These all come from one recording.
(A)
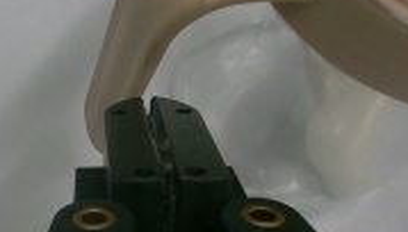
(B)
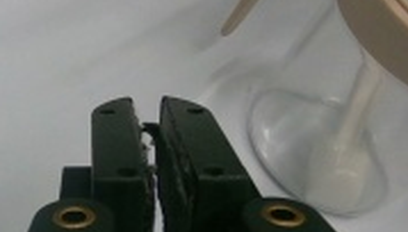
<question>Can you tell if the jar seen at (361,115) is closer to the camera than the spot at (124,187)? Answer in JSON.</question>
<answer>{"answer": false}</answer>
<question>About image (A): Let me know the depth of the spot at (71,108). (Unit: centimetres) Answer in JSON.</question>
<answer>{"answer_cm": 16.4}</answer>
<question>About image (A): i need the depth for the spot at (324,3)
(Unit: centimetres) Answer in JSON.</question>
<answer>{"answer_cm": 9.9}</answer>
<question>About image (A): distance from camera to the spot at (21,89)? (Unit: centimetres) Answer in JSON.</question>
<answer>{"answer_cm": 16.1}</answer>
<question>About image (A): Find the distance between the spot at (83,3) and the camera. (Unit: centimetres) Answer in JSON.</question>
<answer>{"answer_cm": 18.4}</answer>
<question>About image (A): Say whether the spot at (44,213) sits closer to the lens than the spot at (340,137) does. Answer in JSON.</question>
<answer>{"answer": true}</answer>
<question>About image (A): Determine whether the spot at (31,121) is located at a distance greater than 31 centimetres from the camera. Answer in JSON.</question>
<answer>{"answer": false}</answer>
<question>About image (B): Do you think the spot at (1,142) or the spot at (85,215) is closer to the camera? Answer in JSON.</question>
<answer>{"answer": "spot at (85,215)"}</answer>
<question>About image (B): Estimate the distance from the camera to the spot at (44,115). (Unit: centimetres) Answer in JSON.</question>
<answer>{"answer_cm": 20.6}</answer>
